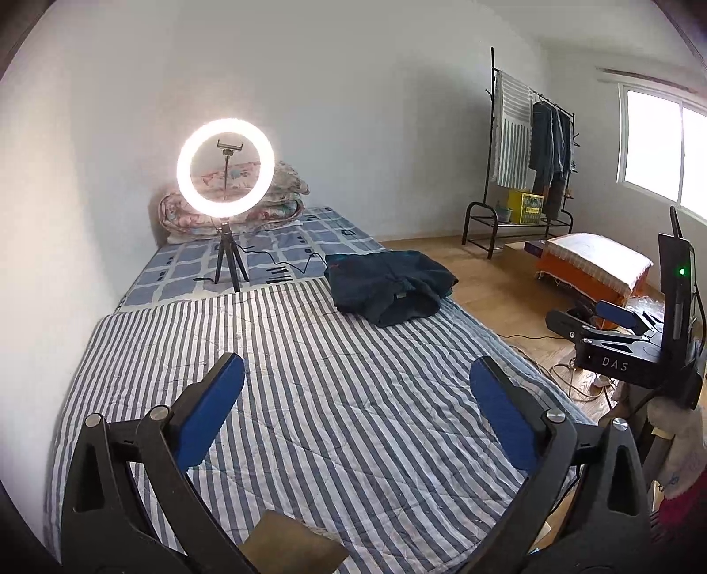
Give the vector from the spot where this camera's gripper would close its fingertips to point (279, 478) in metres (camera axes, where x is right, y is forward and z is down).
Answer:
(-0.105, 0.170, 0.244)

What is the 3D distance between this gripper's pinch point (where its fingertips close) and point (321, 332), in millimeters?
503

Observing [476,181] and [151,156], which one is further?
[476,181]

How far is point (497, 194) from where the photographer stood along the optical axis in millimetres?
2233

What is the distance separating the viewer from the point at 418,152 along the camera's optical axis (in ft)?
6.437

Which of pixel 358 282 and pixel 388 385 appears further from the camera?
pixel 358 282

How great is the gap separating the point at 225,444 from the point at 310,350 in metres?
0.276

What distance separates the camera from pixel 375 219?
2.087 meters

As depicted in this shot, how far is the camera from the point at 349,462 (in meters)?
0.339

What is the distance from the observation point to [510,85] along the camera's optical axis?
5.292ft

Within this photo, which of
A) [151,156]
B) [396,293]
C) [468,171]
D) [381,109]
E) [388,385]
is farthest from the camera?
[468,171]

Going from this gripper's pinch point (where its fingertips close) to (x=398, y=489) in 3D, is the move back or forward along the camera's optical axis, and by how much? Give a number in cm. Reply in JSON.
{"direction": "forward", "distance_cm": 16.5}

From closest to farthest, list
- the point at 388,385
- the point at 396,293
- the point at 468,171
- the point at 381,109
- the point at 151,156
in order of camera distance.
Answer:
the point at 388,385 → the point at 396,293 → the point at 151,156 → the point at 381,109 → the point at 468,171

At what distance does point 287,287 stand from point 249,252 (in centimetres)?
39.5

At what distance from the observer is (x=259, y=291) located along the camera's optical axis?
0.765 m

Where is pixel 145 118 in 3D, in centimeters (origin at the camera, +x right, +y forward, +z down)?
(-102.2, 86.1, -80.3)

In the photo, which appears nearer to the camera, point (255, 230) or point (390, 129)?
point (255, 230)

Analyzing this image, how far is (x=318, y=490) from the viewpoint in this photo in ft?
0.956

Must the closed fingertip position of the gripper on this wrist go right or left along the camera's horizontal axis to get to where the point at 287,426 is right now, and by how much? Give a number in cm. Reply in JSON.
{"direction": "left", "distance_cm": 10.6}

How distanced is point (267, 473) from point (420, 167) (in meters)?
2.205

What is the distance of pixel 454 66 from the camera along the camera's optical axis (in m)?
1.657

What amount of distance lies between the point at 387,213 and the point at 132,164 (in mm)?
1788

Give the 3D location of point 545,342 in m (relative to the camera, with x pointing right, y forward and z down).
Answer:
(0.947, 1.081, 0.301)

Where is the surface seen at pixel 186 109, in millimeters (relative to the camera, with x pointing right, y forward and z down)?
(-1058, 1228, -1089)

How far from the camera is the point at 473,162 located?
7.085ft

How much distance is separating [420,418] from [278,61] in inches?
78.62

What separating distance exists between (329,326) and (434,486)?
0.430 metres
